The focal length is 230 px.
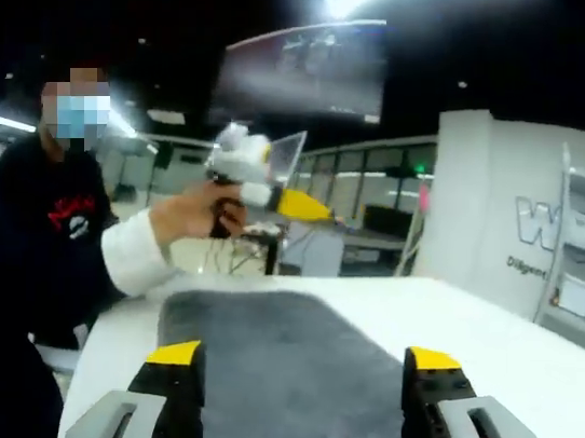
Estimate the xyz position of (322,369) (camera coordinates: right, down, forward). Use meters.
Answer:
(0.039, 0.197, 0.252)

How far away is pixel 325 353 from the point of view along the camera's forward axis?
29.2 cm

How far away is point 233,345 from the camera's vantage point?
0.272 m

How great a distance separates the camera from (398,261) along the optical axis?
8.188 feet

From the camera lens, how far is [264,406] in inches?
6.90

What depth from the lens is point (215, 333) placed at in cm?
28.9

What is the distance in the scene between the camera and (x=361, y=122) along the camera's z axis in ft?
1.558

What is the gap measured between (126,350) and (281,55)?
77.4 centimetres

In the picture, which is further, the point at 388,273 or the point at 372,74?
the point at 388,273

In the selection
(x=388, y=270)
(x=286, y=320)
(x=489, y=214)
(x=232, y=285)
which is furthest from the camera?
(x=388, y=270)

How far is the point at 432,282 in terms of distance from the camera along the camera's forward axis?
2.729 ft

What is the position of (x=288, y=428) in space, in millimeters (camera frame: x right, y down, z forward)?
(-5, 198, 149)

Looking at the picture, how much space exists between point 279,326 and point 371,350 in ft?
0.527

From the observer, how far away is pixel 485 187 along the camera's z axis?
177.3cm

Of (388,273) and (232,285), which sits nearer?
(232,285)

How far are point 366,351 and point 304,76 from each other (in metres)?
0.645

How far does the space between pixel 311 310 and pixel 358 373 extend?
0.193m

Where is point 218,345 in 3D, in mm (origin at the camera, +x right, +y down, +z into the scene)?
(-102, 169, 264)

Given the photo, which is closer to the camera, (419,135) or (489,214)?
(489,214)

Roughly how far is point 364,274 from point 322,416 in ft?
7.644

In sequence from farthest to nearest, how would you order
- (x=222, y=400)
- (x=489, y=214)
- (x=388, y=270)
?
(x=388, y=270) → (x=489, y=214) → (x=222, y=400)

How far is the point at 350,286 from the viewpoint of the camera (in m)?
0.622

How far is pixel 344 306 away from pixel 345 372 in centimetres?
22.6
